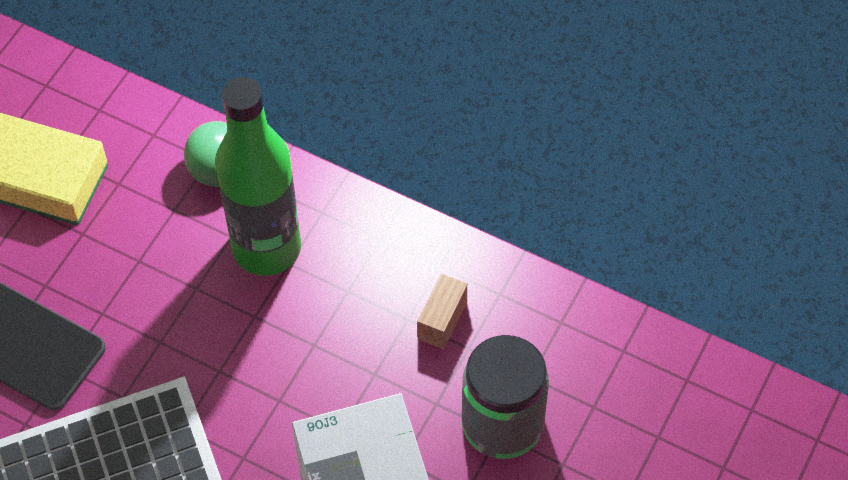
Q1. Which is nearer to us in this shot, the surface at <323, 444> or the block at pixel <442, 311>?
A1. surface at <323, 444>

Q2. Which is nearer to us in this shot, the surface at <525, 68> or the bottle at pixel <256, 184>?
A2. bottle at pixel <256, 184>

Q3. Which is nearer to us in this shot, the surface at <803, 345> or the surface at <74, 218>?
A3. surface at <74, 218>

